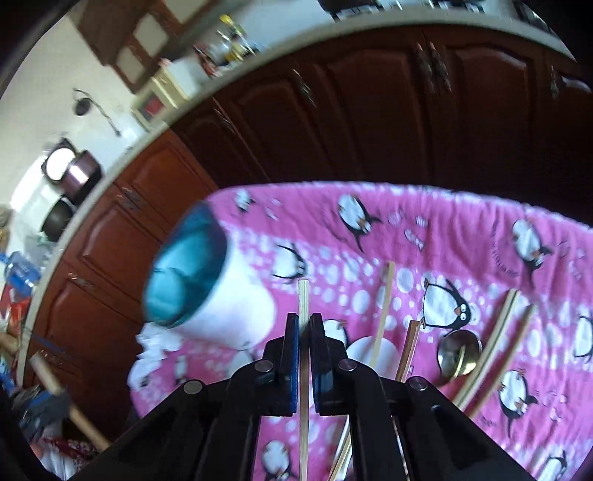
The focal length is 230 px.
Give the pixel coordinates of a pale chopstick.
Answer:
(304,296)

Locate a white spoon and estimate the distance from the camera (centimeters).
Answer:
(367,349), 19.4 centimeters

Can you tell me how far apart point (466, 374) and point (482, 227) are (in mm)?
131

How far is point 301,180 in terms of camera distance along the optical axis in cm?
100.2

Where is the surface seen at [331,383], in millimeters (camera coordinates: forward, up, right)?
(73, -43, 12)

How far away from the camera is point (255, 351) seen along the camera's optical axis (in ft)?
0.811

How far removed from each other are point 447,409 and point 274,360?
0.068 meters

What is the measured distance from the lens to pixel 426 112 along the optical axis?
0.502 meters

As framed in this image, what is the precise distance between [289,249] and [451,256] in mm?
194

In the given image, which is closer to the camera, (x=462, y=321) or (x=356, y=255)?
(x=462, y=321)

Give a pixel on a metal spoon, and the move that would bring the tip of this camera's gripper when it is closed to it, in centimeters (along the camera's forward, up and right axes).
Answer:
(457, 351), offset (2.1, -3.9, 13.5)

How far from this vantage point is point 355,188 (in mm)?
243

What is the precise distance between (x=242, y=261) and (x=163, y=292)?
10.5 centimetres

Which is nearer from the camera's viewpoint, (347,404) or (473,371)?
(347,404)

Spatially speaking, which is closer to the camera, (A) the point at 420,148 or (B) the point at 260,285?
(B) the point at 260,285

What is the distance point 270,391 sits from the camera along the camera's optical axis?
7.2cm

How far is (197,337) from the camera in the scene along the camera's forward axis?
0.639 feet

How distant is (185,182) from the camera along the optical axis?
1.064 m

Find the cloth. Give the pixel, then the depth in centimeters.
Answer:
(444,229), 18.2 centimeters

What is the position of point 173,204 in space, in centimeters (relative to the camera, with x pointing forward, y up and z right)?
(102.8, 30.5, -64.9)

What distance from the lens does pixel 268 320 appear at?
0.255 m
